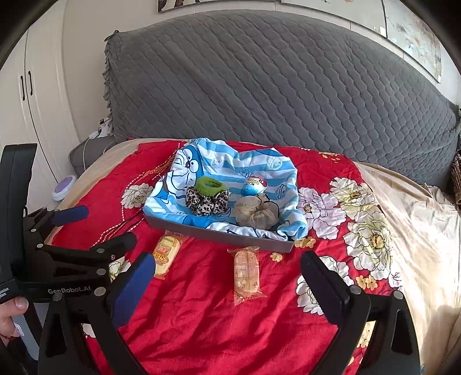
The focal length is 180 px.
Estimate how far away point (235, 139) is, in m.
0.67
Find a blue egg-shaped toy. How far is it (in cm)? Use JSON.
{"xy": [253, 185], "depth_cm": 36.9}
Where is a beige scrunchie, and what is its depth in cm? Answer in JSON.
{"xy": [255, 214], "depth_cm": 31.2}
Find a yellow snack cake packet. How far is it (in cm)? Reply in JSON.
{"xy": [166, 253], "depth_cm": 28.8}
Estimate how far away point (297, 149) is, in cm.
54.1
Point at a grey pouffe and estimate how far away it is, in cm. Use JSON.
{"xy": [89, 153], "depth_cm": 75.4}
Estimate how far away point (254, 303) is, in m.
0.23
